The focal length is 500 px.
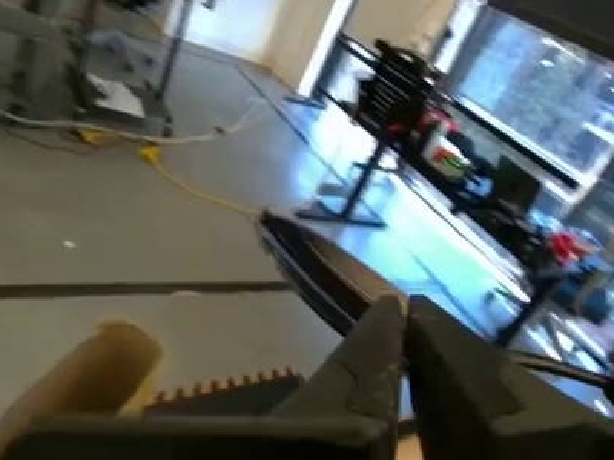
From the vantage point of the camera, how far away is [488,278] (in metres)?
3.638

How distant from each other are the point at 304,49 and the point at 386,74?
280.3cm

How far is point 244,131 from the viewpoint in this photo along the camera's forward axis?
4.009 m

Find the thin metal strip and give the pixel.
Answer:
(321, 272)

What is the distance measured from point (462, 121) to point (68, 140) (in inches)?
113.97

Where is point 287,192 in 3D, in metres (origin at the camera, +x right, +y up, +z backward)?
(-0.121, 0.256, -3.407)

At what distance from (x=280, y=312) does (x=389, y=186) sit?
7.738 ft

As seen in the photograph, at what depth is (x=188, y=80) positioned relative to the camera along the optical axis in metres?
4.425

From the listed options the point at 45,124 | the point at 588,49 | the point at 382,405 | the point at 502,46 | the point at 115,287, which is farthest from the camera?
the point at 502,46

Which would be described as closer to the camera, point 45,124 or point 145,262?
point 145,262

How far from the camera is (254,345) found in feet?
6.782

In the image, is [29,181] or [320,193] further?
[320,193]

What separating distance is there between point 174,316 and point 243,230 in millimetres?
853

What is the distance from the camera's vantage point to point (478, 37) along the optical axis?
389.1 cm

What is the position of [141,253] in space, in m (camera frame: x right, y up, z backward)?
(-0.721, -0.105, -2.264)

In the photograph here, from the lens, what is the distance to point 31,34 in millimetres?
2563

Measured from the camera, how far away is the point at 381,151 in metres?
3.010

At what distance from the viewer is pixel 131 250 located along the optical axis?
2254 millimetres
